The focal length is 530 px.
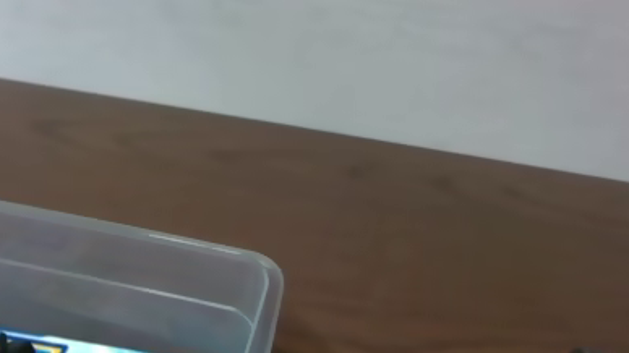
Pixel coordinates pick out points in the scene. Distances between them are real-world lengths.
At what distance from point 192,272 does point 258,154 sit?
311 millimetres

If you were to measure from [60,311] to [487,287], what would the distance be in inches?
11.68

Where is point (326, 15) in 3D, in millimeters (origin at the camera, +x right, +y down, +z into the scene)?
(12, -168, 557)

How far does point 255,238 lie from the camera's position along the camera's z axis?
16.42 inches

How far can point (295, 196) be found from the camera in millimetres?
486

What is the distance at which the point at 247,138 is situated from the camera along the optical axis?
58.4 centimetres

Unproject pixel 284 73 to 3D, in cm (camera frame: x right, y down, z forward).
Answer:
(-3.4, -11.4, 59.0)

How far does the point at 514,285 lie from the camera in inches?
16.10

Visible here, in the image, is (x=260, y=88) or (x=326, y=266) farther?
(x=260, y=88)

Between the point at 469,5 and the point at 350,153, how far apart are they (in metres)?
0.191

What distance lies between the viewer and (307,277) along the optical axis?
0.384 metres

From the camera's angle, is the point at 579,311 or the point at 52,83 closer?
the point at 579,311

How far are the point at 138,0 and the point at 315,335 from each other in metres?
0.425

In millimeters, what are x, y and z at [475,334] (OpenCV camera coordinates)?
(109, 107, 354)

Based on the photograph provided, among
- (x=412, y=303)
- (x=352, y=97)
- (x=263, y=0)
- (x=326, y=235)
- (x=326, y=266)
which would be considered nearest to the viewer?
(x=412, y=303)

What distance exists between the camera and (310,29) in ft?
1.852

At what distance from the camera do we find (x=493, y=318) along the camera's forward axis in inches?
14.64

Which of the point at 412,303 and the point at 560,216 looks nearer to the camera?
the point at 412,303

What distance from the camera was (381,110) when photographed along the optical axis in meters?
0.597

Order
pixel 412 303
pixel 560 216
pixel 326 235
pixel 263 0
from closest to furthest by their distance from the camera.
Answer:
pixel 412 303
pixel 326 235
pixel 560 216
pixel 263 0

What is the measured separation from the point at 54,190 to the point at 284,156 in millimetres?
224

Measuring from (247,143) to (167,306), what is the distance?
32.9 cm

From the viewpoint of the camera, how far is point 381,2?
0.545 m
